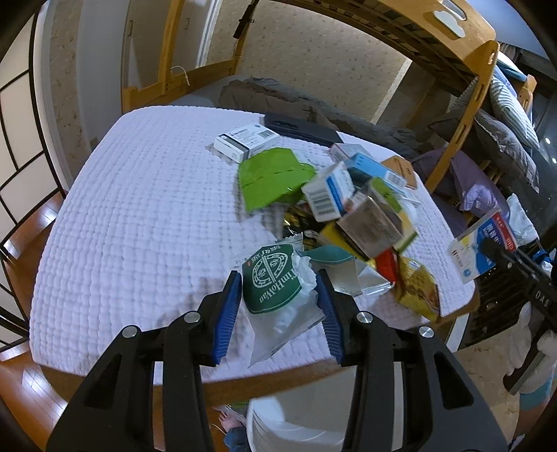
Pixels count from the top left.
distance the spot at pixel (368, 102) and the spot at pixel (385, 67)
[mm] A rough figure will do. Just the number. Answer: 493
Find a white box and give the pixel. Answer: (244, 139)
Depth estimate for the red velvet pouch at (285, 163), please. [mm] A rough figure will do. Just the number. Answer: Not visible
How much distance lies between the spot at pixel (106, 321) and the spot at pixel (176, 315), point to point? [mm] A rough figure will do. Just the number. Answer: 63
